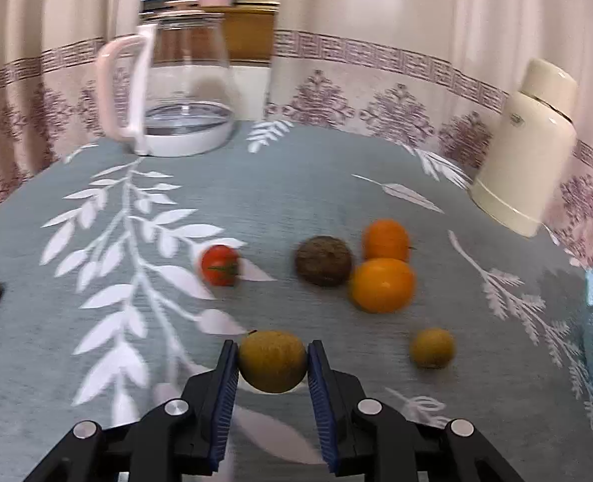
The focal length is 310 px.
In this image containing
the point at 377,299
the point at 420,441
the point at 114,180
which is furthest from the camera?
the point at 114,180

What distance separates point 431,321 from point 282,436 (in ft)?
0.422

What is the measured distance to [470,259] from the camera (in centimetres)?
26.0

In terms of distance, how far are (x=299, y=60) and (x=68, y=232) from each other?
434 mm

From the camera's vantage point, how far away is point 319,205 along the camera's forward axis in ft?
0.951

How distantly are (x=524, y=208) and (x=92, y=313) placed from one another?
0.483m

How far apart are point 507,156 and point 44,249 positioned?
52.0cm

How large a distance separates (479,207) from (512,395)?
0.303 metres

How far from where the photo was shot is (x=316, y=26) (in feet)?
1.419

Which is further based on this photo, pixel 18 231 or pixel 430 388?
pixel 18 231

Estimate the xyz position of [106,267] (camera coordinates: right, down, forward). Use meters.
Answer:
(-0.133, 0.016, 0.185)

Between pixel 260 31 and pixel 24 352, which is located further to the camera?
pixel 260 31

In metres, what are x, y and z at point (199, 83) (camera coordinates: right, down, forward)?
(-0.117, -0.203, 0.340)

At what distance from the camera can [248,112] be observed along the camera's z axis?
551 mm

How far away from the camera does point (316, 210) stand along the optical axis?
282mm

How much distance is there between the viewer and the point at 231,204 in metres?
0.271

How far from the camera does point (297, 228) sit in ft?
0.834

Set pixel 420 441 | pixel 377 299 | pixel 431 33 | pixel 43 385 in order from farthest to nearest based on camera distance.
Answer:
pixel 431 33 > pixel 377 299 > pixel 43 385 > pixel 420 441

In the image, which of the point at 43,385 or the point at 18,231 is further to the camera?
the point at 18,231

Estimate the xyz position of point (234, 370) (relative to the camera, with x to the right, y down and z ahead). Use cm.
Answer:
(-2.2, 4.7, 10.4)

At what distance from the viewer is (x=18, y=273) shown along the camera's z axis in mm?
159

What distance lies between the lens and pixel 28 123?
43.8 centimetres
